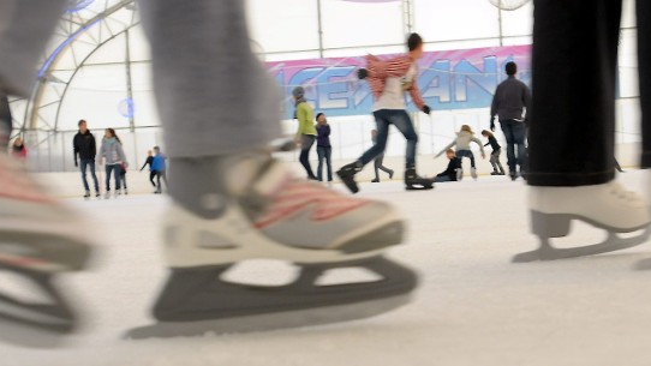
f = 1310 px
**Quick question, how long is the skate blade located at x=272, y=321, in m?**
About 0.30 meters.

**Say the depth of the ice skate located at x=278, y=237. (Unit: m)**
About 1.36 meters.

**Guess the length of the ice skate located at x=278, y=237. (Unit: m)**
About 0.30 meters.

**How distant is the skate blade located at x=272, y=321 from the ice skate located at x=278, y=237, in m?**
About 0.09 meters.

